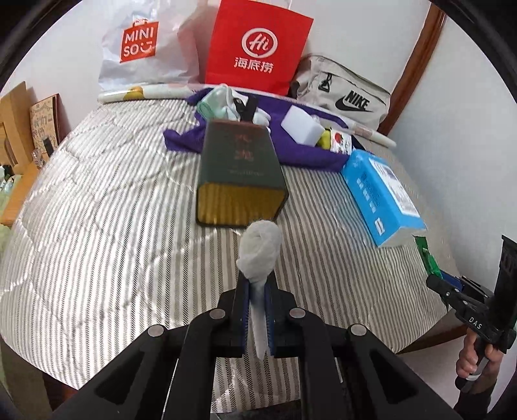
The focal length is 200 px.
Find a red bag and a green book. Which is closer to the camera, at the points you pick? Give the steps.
Red bag: pixel (261, 64), depth ≈ 37.5 cm
Green book: pixel (241, 185), depth ≈ 15.8 cm
Comparison: 15.8 < 37.5
Closer: green book
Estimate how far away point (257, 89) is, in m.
0.433
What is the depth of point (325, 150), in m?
0.284
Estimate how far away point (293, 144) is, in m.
0.267
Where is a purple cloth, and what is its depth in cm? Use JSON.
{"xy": [291, 153], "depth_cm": 27.5}
